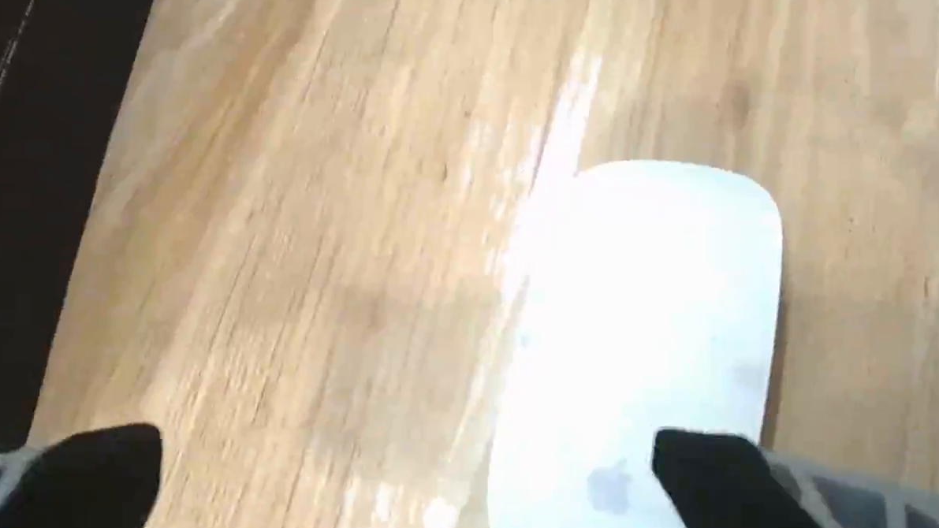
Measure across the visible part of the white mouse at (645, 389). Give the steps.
Actual span ~ 5.7 cm
Edge pixels: (510, 370), (765, 407)
Span in pixels = sqrt((765 - 510)**2 + (407 - 370)**2) = 258 px
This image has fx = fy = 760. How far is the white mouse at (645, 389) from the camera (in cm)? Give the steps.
Distance = focal length * actual span / span in pixels = 760 * 5.7 / 258 = 16.8 cm
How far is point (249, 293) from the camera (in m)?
0.234
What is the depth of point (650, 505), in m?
0.159
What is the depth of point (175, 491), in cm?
21.3
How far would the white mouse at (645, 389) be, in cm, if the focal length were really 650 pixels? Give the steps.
Distance = focal length * actual span / span in pixels = 650 * 5.7 / 258 = 14.4 cm
